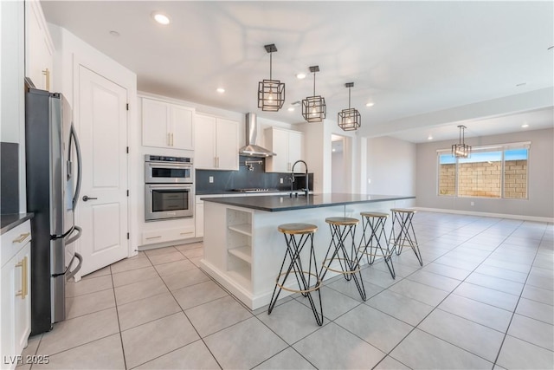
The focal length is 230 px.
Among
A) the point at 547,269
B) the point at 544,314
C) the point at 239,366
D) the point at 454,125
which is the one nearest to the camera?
the point at 239,366

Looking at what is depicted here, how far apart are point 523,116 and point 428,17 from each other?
5202 mm

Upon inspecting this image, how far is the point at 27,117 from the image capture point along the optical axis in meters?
1.52

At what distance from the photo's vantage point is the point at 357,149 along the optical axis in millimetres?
6262

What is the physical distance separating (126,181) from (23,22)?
5.82 feet

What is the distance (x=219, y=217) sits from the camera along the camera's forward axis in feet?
8.04

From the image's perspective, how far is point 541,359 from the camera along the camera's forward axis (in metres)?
1.39

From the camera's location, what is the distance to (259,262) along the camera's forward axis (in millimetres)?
1981

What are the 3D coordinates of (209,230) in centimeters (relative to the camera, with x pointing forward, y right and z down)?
(266, -79, 53)

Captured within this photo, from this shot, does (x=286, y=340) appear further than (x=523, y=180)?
No

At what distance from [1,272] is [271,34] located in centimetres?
261

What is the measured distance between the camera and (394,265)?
2.96 meters

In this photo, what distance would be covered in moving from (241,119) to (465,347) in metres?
4.71

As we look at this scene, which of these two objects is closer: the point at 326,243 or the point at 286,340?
the point at 286,340

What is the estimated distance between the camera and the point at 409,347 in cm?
147

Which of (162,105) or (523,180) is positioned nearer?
(162,105)

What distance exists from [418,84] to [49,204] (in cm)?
454

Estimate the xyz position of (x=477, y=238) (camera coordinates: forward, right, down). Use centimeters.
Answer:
(436, 387, 104)

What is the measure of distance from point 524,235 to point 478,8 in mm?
5027

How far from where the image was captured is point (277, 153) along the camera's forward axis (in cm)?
520

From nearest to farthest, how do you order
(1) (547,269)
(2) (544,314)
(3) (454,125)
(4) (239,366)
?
(4) (239,366)
(2) (544,314)
(1) (547,269)
(3) (454,125)

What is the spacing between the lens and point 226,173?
4.77 metres

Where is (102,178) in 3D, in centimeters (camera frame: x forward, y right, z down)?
(272, -210, -8)
